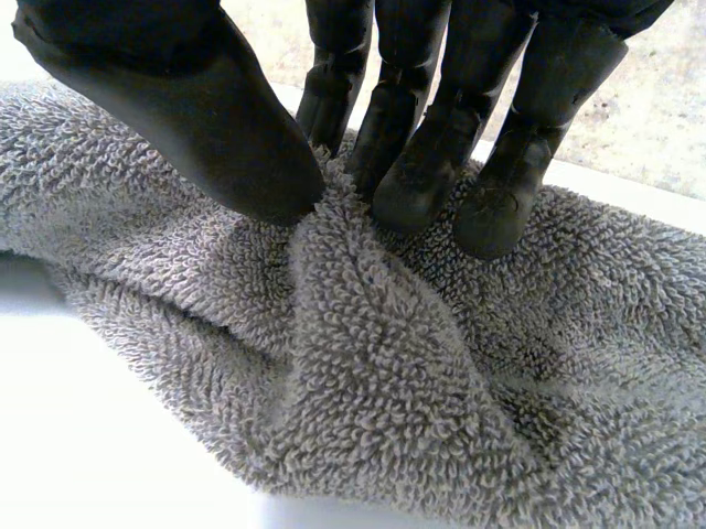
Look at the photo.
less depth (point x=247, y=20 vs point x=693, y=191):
Point x=693, y=191.
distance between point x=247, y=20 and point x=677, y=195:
692 mm.
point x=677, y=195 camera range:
514 mm.
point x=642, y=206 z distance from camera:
463 mm.
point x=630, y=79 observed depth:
505 mm.
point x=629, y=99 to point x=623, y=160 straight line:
71 mm.
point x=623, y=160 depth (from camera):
536 mm.
